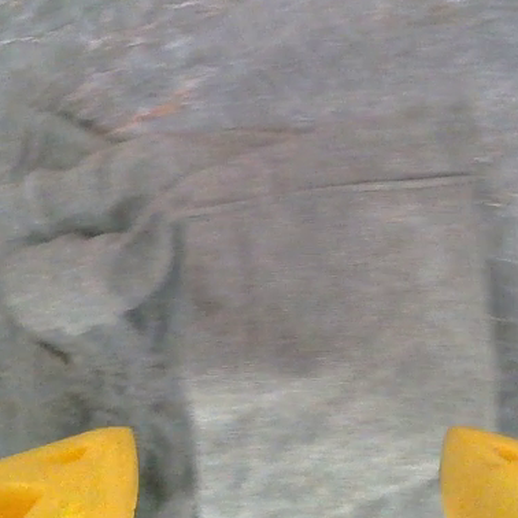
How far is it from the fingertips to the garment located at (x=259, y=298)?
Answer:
About 84 mm
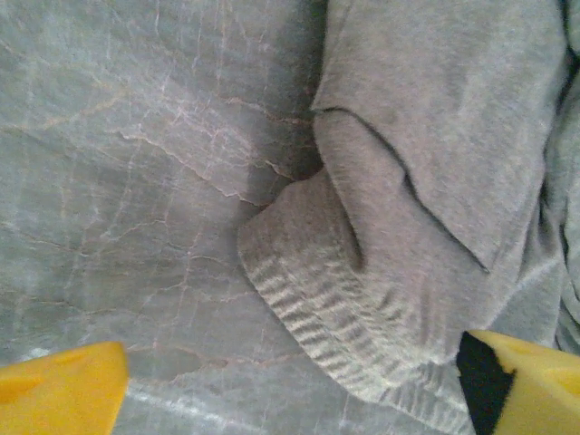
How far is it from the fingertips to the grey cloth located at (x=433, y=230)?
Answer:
About 106 mm
